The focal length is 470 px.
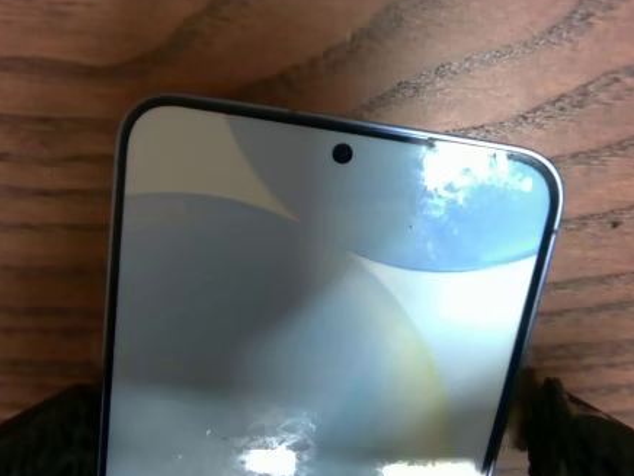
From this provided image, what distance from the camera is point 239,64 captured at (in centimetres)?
8.4

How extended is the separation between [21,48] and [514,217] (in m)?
0.09

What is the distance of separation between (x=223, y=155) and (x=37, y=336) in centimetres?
5.6

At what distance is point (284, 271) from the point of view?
80 mm

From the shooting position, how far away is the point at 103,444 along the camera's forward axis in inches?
3.53

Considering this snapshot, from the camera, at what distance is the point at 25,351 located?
96 millimetres

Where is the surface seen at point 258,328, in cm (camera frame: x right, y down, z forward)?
(-1.0, 1.6, 8.2)

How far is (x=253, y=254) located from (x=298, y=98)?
0.095 feet

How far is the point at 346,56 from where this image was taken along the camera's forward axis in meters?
0.08

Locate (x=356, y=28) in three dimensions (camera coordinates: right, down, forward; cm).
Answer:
(0.7, -3.7, 8.3)

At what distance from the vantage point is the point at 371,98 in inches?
3.34

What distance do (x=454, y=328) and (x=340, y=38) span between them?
55 mm

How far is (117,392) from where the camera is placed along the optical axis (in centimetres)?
8.6

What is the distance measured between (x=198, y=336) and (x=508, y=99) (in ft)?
0.23

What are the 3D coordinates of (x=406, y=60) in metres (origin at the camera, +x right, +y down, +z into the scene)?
(0.016, -0.031, 0.084)

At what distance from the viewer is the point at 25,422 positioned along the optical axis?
0.244 feet

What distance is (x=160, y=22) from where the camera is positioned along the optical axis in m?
0.08

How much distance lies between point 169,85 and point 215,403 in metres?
0.06
